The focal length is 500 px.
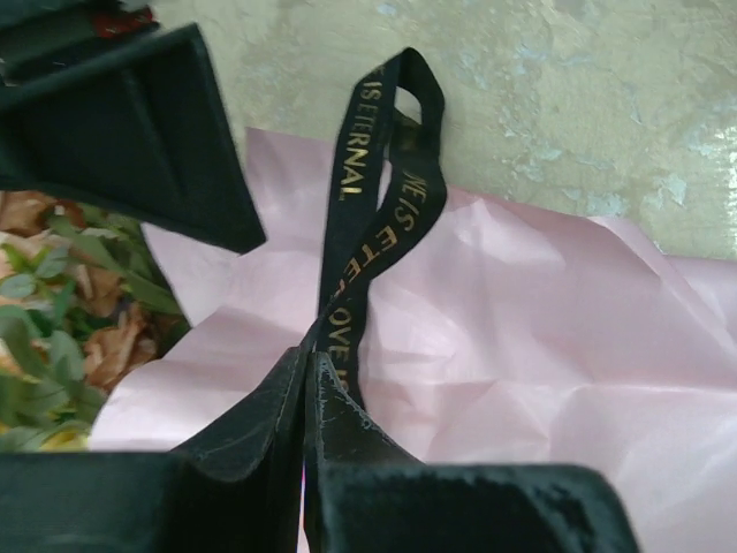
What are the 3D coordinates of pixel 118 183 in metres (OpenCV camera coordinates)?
(-0.080, -0.029, 0.152)

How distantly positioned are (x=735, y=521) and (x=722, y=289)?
9.2cm

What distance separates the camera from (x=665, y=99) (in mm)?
271

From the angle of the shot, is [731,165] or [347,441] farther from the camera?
[731,165]

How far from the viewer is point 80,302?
0.332 meters

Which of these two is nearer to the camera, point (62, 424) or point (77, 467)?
point (77, 467)

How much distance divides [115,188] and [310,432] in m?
0.112

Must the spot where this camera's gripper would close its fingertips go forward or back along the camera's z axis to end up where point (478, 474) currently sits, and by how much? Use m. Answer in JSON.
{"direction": "back", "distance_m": 0.114}

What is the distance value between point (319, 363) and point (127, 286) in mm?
218

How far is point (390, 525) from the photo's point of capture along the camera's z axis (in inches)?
1.20

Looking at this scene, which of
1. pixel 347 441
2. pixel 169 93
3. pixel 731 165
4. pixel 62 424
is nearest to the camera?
pixel 347 441

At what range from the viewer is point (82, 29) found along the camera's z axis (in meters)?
0.136

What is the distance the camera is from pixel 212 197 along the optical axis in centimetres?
17.0

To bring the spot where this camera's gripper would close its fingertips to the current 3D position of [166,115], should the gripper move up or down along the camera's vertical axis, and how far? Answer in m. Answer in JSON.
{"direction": "up", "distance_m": 0.075}

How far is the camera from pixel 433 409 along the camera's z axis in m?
0.224

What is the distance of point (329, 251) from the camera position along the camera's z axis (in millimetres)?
242

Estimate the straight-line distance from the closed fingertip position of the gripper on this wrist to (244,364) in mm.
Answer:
104

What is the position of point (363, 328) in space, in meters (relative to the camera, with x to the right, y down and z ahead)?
(-0.003, 0.025, 0.234)

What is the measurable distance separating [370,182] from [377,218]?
0.022 meters

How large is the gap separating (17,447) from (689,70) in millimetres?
436

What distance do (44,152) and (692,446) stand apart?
0.764ft

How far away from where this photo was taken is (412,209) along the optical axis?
23.0 centimetres

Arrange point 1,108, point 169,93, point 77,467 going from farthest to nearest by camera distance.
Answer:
1. point 169,93
2. point 1,108
3. point 77,467

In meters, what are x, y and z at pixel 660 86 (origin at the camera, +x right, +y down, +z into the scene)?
(0.154, -0.100, 0.272)

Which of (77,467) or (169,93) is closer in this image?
(77,467)

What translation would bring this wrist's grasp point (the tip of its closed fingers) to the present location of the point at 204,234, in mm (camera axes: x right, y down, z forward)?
(-41, -40, 27)

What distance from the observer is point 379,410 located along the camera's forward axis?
225mm
